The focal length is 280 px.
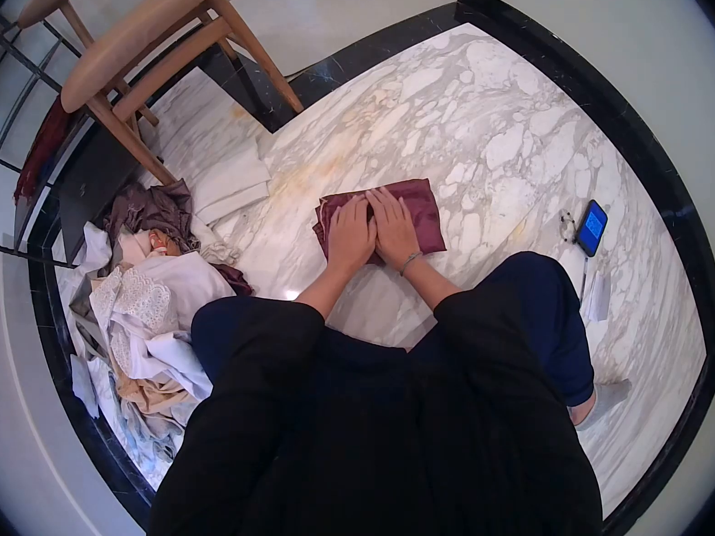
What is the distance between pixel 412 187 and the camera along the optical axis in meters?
0.570

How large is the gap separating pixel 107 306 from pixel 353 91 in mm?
808

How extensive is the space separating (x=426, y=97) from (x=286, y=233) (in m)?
0.532

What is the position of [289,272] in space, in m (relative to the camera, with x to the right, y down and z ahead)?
(-0.152, 0.010, 0.611)

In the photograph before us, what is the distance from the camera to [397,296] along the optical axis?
0.587 meters

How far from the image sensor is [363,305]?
1.947 feet

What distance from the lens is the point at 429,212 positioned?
572mm

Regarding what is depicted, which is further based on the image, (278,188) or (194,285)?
(278,188)

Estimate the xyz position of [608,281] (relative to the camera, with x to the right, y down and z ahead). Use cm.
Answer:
(68.5, 4.4, 53.1)

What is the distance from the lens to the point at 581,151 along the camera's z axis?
59.9cm

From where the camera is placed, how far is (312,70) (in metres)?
0.693

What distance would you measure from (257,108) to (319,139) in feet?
1.894

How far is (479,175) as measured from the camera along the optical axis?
61.6 cm

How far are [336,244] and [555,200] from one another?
586 mm

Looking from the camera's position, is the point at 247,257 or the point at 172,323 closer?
the point at 172,323

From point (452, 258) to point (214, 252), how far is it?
1.782ft

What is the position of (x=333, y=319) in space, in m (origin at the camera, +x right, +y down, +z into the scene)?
(-0.051, 0.109, 0.591)

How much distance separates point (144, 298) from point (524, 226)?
828 mm

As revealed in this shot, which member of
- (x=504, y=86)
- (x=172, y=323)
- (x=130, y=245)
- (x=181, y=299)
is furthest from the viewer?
(x=504, y=86)

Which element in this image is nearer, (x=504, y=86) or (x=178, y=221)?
(x=178, y=221)

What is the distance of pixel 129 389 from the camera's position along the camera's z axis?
0.465 meters

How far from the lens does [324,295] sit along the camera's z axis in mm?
451

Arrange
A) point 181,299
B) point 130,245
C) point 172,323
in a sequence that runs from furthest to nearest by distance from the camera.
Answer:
point 130,245, point 181,299, point 172,323
